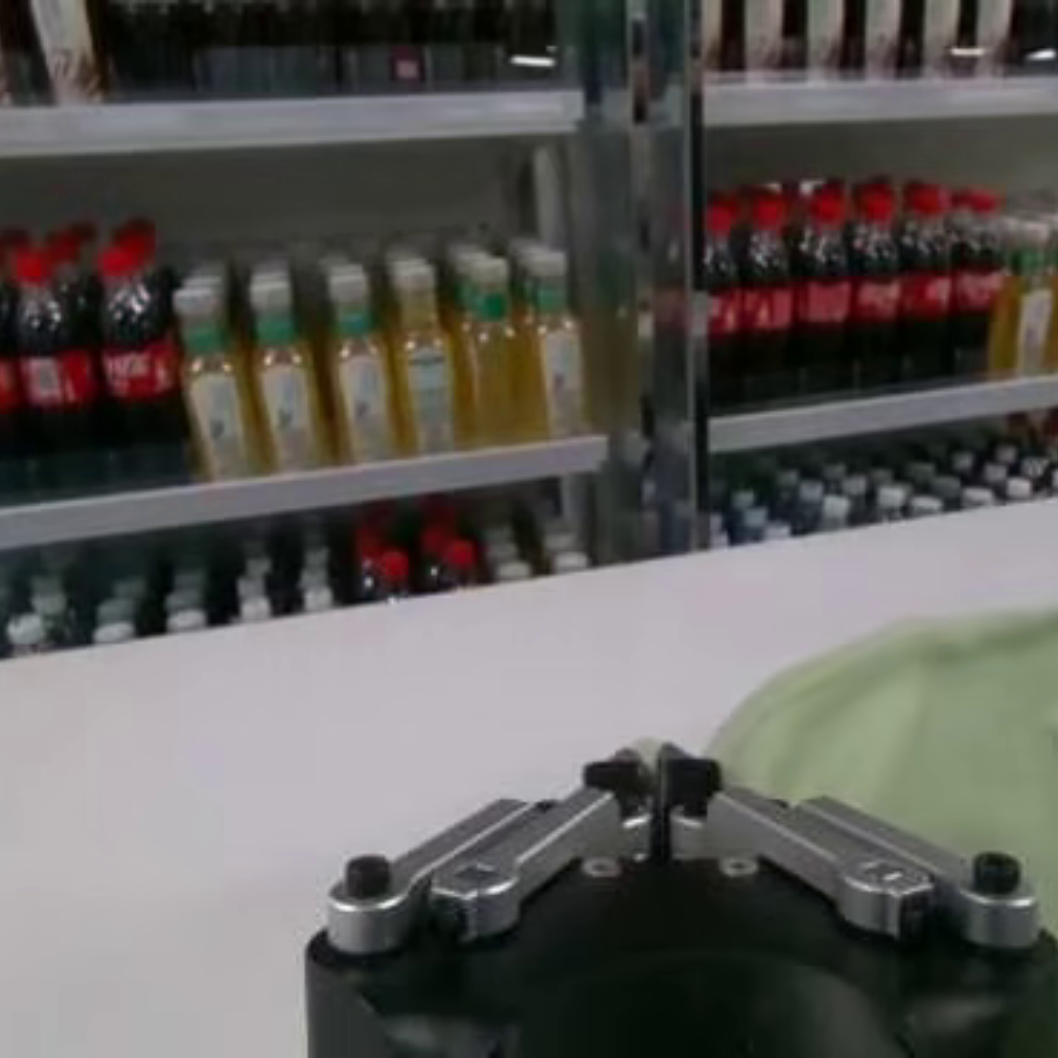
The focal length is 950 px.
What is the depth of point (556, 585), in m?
0.521
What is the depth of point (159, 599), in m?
1.111
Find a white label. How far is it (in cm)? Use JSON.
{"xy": [211, 386], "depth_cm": 95.4}
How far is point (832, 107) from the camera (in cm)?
104.5
